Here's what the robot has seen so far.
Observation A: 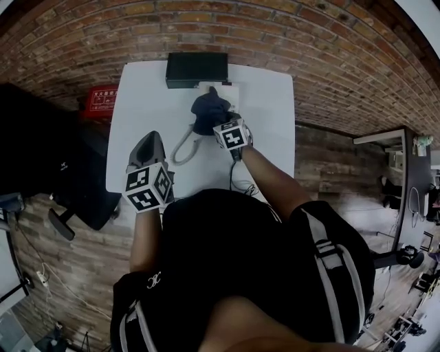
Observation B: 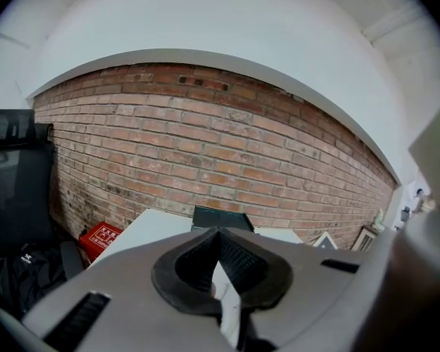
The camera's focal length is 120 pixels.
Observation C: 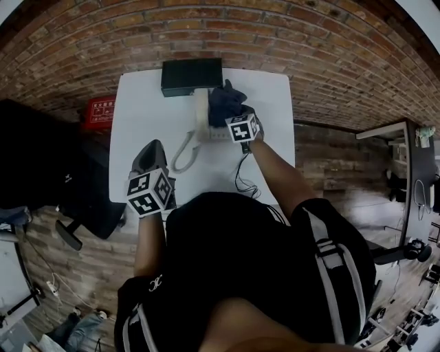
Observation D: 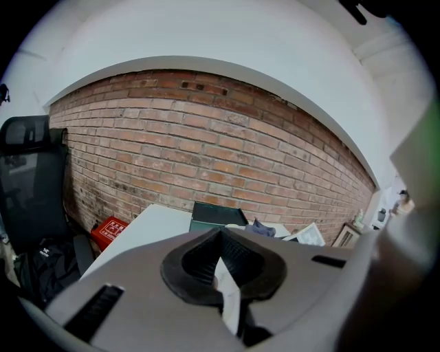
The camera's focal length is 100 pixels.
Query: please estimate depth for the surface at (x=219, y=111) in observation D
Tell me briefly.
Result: Close to 17.2 inches.
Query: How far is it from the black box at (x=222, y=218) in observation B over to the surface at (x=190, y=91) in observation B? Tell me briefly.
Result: Best guess: 22.5 inches.
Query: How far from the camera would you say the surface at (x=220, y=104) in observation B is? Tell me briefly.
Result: Close to 17.8 inches.
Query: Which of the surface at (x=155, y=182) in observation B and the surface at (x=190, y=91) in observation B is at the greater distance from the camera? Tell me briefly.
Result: Probably the surface at (x=155, y=182) in observation B.
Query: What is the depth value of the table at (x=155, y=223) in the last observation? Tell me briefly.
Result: 15.1 inches from the camera.
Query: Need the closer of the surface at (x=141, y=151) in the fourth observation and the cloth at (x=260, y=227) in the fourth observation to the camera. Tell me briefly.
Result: That would be the cloth at (x=260, y=227) in the fourth observation.
